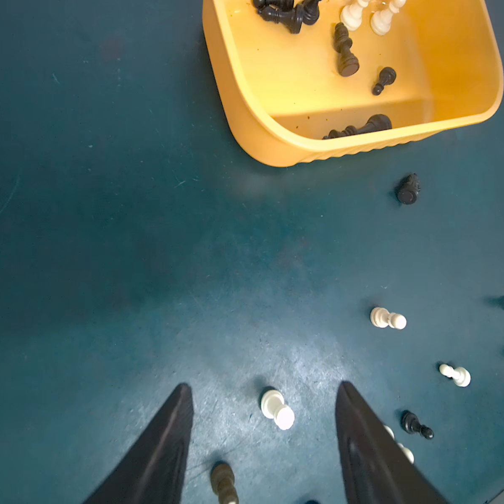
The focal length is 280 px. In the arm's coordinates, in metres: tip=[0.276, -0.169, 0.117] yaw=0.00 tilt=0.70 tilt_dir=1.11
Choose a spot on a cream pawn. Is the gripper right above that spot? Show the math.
Cream pawn: pixel (276, 410)
Spot straight below the gripper: (208, 347)
Error right in the image ≈ 0.041 m
Error up in the image ≈ -0.037 m
Image right, in the arm's axes = (cos(yaw), sin(yaw)) = (cos(0.00), sin(0.00)) = (1.000, 0.000)
Image up, in the arm's axes = (-sin(yaw), cos(yaw)) = (0.000, 1.000)
Move = error right * image right + error up * image up = 0.041 * (1.000, 0.000) + (-0.037) * (0.000, 1.000) = (0.041, -0.037) m
New position = tip + move = (0.276, -0.169) + (0.041, -0.037) = (0.317, -0.206) m
Distance to move = sqrt(0.041^2 + (-0.037)^2) = 0.055 m
Lined up (within 0.02 m)? 0.055 >= 0.02, so no
